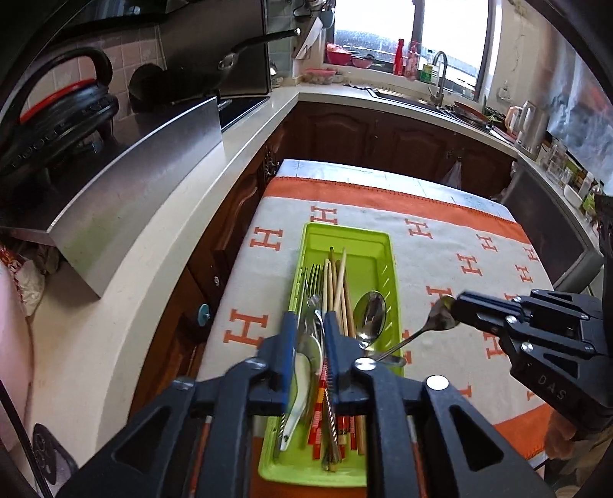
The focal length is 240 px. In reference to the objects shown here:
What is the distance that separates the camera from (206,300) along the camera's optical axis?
0.350 metres

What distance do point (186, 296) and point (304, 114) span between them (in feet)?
2.823

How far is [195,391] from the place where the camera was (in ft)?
0.222

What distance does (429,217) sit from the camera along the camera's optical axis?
0.420 metres

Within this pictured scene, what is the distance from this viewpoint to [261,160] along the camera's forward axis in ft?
1.749

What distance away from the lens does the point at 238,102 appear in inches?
23.59

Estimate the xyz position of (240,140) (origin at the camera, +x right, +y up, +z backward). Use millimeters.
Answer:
(-121, 223, -388)

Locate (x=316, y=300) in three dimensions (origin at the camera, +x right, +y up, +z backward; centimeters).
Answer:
(1.3, -4.7, -26.8)

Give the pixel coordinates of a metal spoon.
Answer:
(421, 330)

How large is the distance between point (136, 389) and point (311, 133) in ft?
3.302

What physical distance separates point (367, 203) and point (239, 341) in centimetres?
33.3

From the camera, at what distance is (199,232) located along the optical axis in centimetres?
26.6

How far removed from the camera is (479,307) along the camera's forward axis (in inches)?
4.79

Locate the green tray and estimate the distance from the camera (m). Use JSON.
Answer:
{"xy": [389, 269], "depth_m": 0.282}

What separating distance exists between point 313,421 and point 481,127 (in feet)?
4.592

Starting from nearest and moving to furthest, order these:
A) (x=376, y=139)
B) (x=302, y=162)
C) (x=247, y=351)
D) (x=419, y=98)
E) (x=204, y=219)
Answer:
(x=247, y=351) → (x=204, y=219) → (x=302, y=162) → (x=376, y=139) → (x=419, y=98)

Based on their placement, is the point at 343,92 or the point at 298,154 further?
the point at 298,154

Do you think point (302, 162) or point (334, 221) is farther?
point (302, 162)

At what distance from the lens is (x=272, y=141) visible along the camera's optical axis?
24.15 inches
